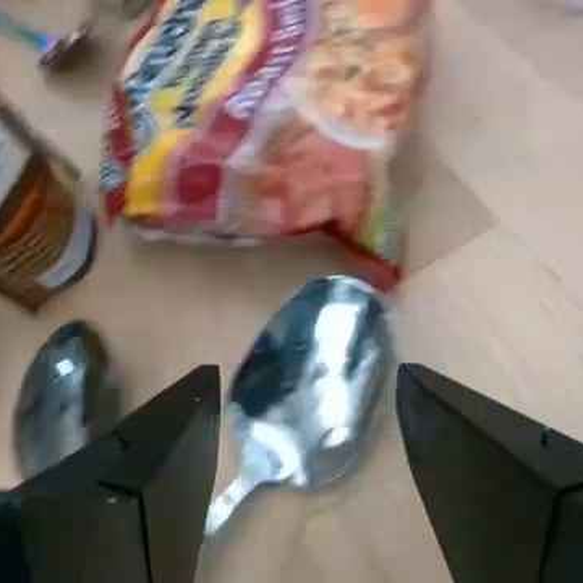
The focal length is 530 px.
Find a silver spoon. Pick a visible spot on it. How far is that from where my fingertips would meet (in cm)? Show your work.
Where the fingertips would meet: at (307, 383), depth ≈ 10.9 cm
Silver spoon: at (313, 381), depth ≈ 13.7 cm
Ahead = object depth − fingertip depth = 13.7 − 10.9 = 2.8 cm
Right of the fingertips ≈ 0.4 cm
Down from the fingertips ≈ 0.4 cm
Straight-line distance = √(ahead² + right² + down²) = √(2.8² + 0.4² + 0.4²) = 2.9 cm
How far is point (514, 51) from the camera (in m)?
0.184
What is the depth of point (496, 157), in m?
0.166
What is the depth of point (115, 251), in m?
0.194
